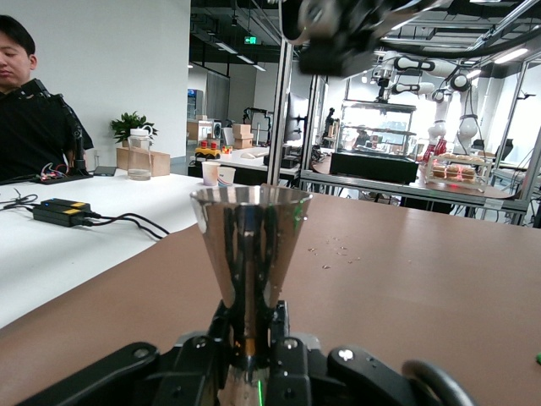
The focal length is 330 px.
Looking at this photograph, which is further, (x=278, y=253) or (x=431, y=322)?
(x=431, y=322)

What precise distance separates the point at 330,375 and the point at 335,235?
75.0 cm

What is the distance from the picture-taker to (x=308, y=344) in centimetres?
20.2

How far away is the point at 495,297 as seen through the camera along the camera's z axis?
23.37 inches

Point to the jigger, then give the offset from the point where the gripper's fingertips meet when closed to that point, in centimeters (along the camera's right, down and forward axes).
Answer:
(246, 254), offset (0.1, -4.6, -5.0)

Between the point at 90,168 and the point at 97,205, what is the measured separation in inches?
18.78

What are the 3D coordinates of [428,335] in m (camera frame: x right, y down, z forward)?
(0.221, 0.182, 0.460)

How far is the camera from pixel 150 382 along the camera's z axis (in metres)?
0.11

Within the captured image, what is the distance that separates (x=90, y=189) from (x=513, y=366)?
116.1cm

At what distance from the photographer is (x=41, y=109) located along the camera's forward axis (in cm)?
115.1

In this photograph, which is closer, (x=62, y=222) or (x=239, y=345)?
(x=239, y=345)

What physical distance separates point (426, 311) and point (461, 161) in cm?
170.1

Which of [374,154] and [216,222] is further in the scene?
[374,154]

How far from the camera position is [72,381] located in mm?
96

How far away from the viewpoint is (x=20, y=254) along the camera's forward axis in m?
0.59

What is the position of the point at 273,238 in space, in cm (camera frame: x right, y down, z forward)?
(0.0, 1.1, 11.3)

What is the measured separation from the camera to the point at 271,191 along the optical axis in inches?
5.63

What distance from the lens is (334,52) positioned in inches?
9.87
